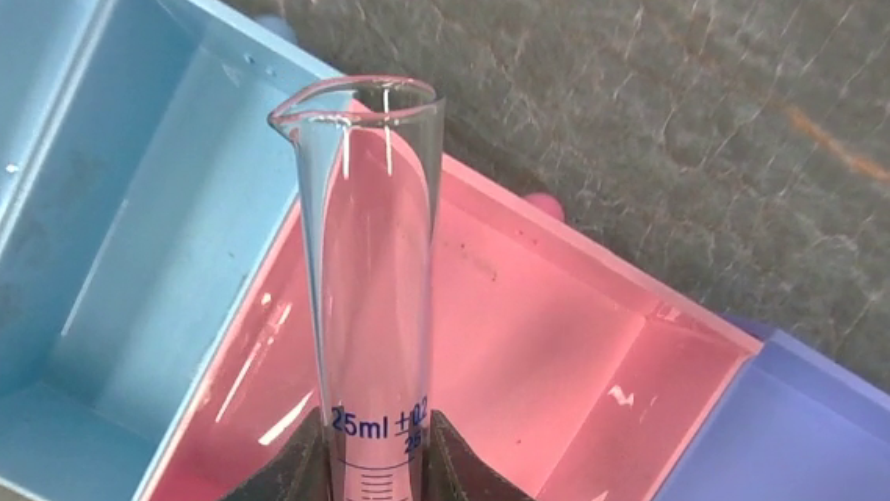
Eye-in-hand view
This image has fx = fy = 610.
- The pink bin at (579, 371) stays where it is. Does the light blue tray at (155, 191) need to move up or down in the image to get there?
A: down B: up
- A: down
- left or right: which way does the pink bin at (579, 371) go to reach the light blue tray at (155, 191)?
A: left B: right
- A: left
